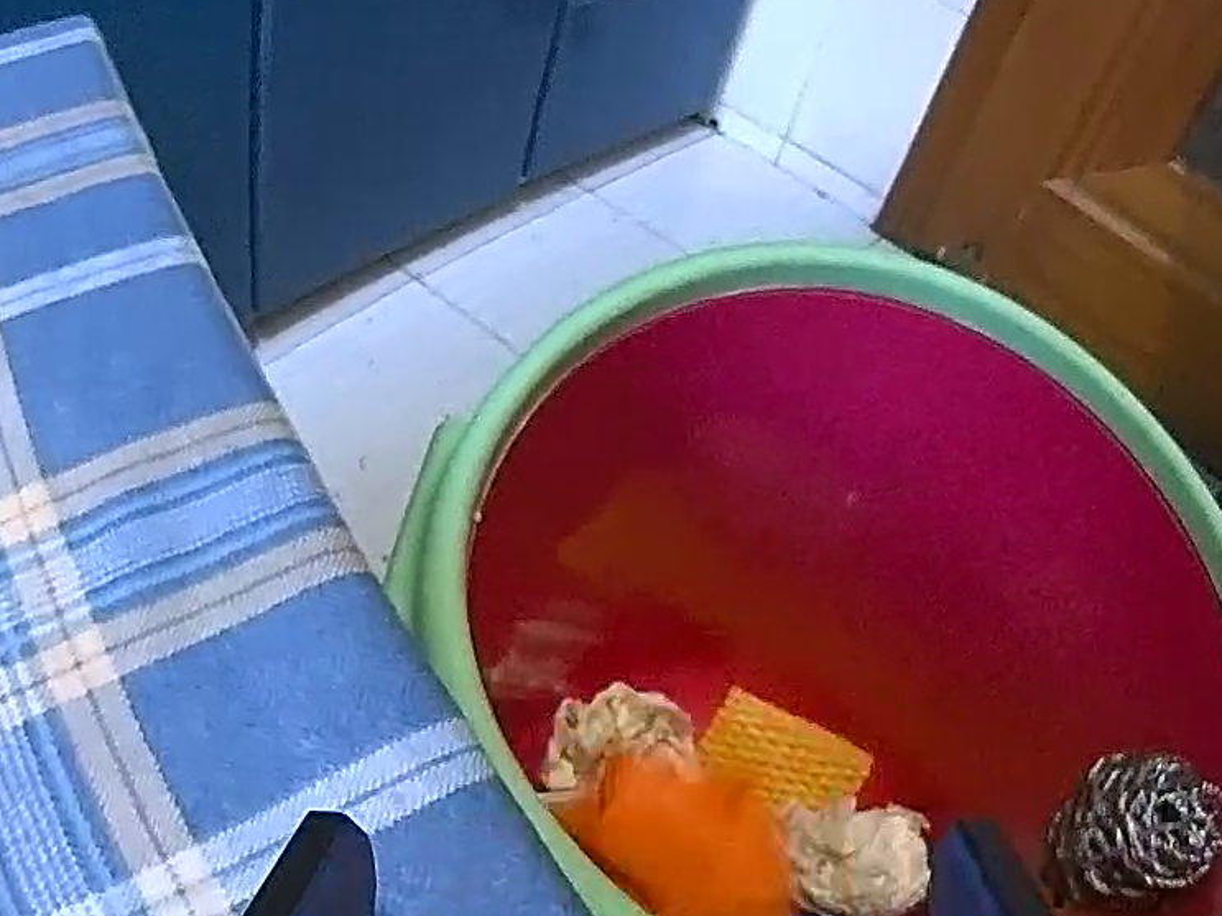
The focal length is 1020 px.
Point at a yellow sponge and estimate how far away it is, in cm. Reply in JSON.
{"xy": [788, 758], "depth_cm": 45.5}
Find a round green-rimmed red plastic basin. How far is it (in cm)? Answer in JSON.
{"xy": [816, 476], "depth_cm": 36.5}
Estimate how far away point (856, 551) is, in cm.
39.0
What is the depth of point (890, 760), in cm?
45.1
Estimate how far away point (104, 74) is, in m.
0.27
